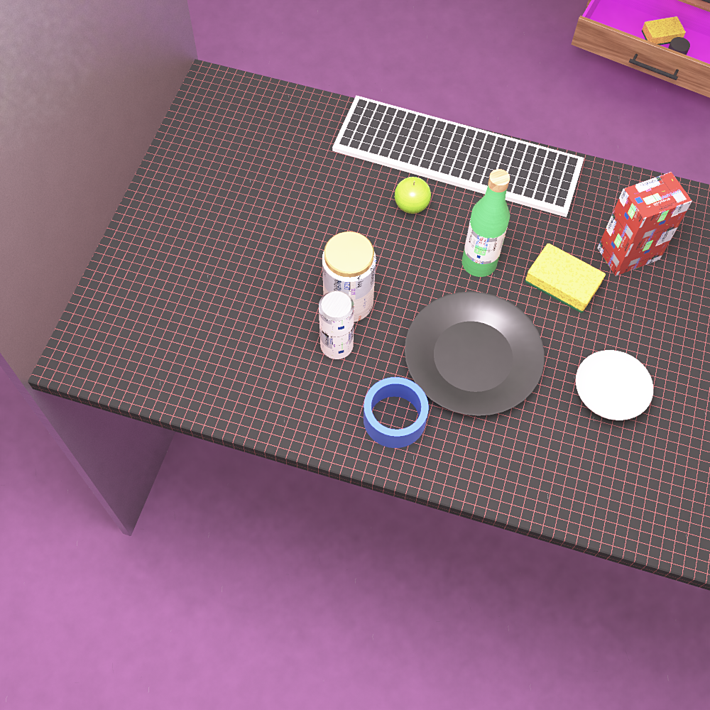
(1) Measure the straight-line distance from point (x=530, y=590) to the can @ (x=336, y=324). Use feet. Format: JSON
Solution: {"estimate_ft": 3.5}
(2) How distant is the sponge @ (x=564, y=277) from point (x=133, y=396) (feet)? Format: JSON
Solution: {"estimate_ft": 2.4}
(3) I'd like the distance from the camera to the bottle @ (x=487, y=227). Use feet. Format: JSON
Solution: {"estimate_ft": 4.8}
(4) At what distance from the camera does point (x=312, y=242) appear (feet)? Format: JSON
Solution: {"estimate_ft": 5.3}
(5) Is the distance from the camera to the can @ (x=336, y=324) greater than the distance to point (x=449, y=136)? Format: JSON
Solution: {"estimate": false}
